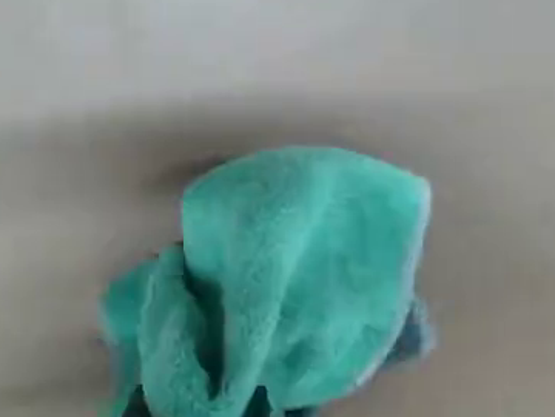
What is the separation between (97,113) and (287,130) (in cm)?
6.3

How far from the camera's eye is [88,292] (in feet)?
0.690

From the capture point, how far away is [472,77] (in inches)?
8.14

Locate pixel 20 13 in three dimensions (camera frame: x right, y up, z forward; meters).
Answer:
(-0.081, 0.061, 0.184)

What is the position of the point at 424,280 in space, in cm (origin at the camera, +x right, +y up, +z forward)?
(5.4, -2.7, 22.4)

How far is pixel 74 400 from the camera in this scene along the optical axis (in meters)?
0.221

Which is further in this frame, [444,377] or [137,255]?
[444,377]

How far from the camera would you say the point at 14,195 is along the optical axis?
0.198m

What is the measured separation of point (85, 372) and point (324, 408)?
94 millimetres

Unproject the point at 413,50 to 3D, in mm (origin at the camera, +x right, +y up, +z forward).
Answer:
(45, 52, 202)

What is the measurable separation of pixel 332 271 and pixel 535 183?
9.9cm

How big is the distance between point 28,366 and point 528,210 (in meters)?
0.193

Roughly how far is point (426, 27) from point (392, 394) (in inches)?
5.40

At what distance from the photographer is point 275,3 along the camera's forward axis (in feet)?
0.632

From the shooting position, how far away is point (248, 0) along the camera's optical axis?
0.191m

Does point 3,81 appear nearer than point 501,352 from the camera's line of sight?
Yes

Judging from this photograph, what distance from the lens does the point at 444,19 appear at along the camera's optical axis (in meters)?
0.200

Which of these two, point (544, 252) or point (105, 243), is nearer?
point (105, 243)

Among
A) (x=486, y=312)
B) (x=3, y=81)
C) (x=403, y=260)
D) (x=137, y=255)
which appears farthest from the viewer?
(x=486, y=312)

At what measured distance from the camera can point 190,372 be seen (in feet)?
0.407

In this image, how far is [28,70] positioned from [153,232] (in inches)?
2.64

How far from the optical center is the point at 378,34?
0.653 feet

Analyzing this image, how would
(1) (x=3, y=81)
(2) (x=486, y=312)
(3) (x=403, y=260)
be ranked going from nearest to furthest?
1. (3) (x=403, y=260)
2. (1) (x=3, y=81)
3. (2) (x=486, y=312)
